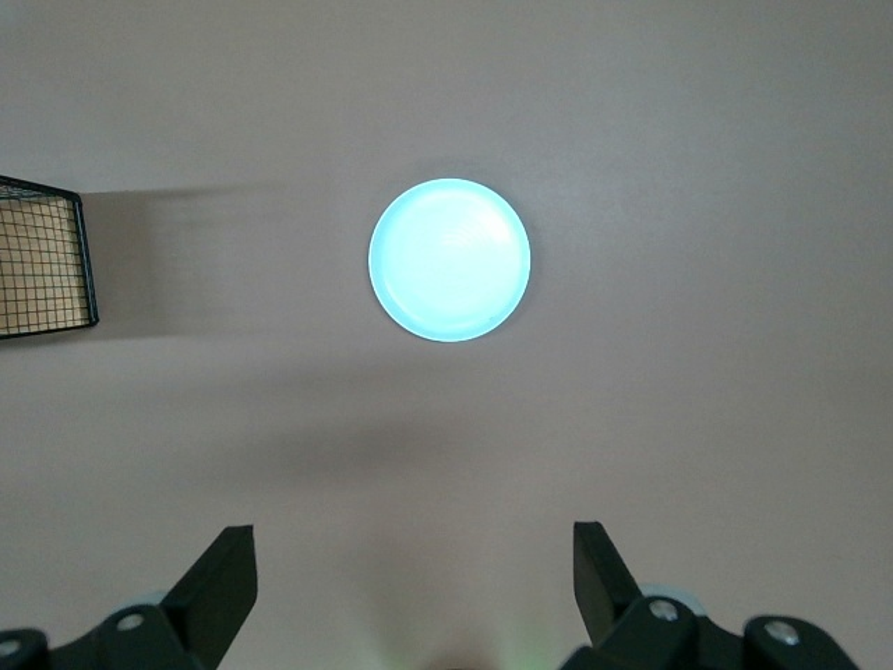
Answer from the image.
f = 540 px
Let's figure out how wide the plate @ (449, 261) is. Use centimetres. 18.5 cm
